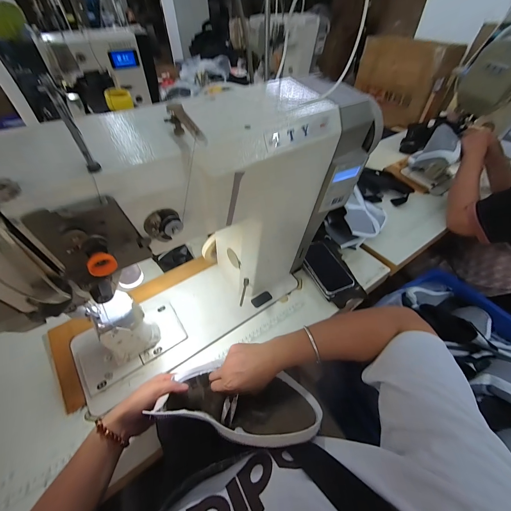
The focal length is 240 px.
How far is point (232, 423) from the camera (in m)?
0.318
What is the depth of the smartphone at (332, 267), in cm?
65.3
